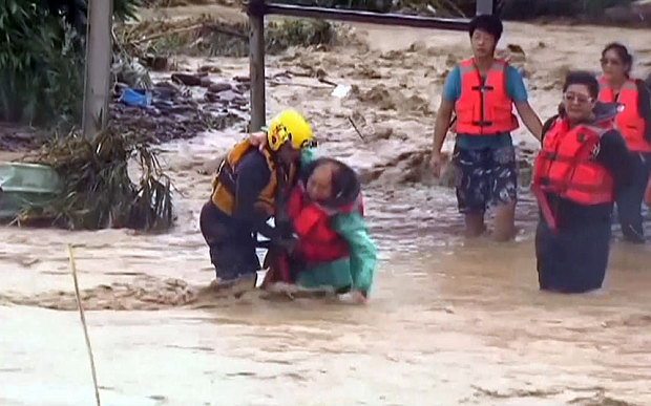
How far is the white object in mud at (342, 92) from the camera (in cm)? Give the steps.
Edge pixels: (332, 91), (350, 91)
Real size ≈ 19.8 cm
Size in pixels = 350 - 332 = 18 px
Focal length ≈ 2540 px
Distance = focal length × real size / size in pixels = 2540 × 19.8 / 18 = 2794.0 cm
